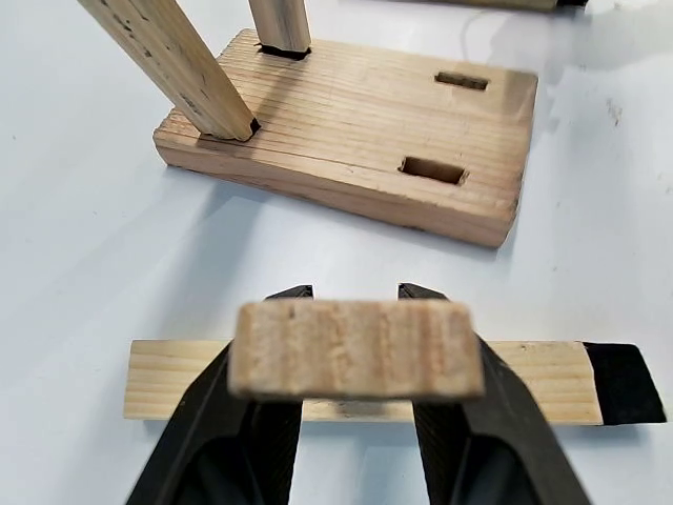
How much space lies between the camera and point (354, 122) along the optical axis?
0.216m

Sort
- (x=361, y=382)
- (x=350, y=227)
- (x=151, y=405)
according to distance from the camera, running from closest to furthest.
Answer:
(x=361, y=382), (x=151, y=405), (x=350, y=227)

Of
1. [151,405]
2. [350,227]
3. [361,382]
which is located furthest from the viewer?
[350,227]

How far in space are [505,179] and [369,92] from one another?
0.113 m

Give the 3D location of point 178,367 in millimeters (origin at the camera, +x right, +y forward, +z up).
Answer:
(-82, 158, -48)

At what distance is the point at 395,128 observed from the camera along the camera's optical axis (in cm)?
21.2

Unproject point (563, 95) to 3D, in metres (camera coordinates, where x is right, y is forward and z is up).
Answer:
(0.172, 0.249, 0.138)

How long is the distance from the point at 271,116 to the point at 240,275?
114 mm

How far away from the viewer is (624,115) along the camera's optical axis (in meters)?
0.235

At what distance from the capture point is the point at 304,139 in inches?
8.31

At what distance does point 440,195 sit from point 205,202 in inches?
6.25

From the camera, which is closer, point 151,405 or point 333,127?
point 151,405

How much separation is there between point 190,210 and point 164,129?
0.057 meters

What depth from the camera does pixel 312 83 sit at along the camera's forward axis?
0.236 metres

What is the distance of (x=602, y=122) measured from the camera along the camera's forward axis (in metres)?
0.235

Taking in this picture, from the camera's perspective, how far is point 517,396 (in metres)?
0.060

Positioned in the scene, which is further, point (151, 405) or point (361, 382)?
point (151, 405)

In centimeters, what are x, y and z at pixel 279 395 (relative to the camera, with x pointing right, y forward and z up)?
(-1.1, 5.4, -2.1)

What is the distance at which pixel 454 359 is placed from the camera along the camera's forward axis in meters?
0.055

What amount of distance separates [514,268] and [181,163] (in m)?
0.235

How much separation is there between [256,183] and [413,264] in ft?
0.399

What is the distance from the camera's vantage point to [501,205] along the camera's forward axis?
0.184 metres

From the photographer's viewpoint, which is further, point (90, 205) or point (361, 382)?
point (90, 205)
